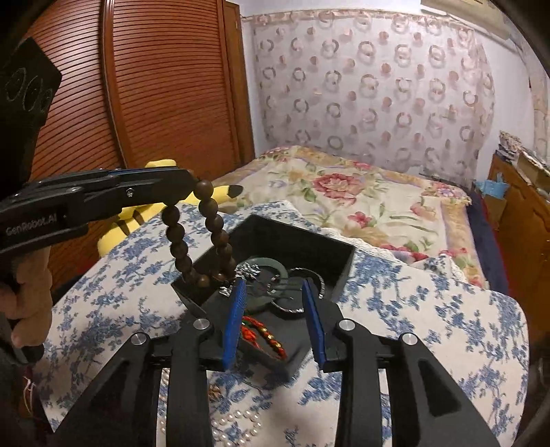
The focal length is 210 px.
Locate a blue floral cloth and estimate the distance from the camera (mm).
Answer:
[430,327], 162 mm

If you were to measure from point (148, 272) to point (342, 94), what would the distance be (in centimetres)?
196.4

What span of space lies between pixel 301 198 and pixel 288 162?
0.378 m

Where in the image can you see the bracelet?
(193, 241)

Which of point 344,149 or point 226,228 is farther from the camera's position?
point 344,149

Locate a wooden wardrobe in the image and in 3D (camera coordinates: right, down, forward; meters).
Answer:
[155, 86], at (-0.514, -0.631, 0.650)

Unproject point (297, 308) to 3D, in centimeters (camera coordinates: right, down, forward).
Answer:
(2.4, 7.8, 20.4)

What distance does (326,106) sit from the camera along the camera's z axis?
5.459ft

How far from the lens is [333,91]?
154.7cm

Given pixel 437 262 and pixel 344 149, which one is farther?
pixel 344 149

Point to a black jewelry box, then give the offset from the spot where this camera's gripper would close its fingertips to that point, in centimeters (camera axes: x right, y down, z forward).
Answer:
(330, 248), offset (5.6, -2.0, 7.8)

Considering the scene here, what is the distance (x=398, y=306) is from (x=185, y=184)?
0.230m

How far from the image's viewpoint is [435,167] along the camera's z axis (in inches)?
56.79

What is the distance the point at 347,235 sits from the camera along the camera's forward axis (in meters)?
0.696

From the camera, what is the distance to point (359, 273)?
9.27 inches

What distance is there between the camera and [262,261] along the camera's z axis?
0.825ft

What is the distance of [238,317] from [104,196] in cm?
8.0

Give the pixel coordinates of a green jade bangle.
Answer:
[275, 266]

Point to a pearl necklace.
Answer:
(237, 425)

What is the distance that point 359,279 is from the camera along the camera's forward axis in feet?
0.753

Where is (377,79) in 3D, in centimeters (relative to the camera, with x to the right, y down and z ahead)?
(87.8, -128.8, 128.6)

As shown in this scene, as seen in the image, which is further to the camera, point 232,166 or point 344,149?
point 344,149

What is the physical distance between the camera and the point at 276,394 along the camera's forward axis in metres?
0.142
